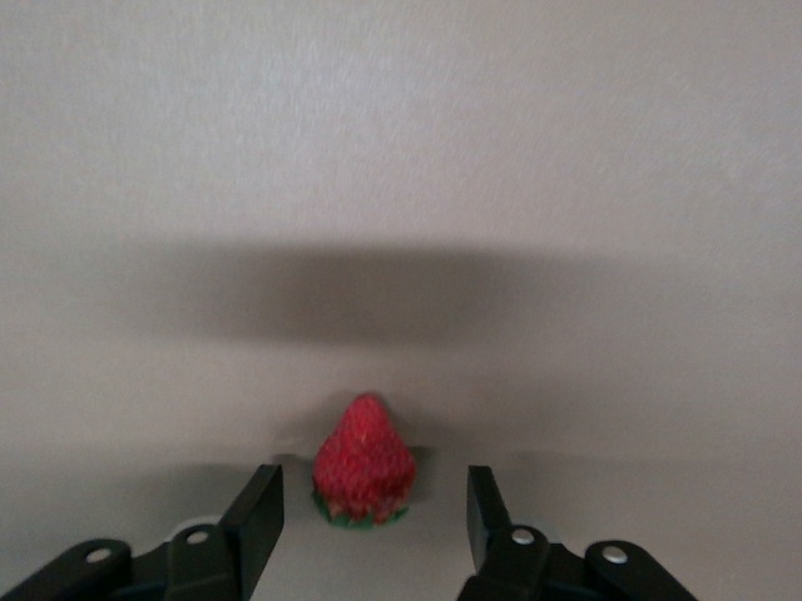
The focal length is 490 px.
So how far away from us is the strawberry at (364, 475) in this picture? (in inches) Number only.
6
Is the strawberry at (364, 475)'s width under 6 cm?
yes
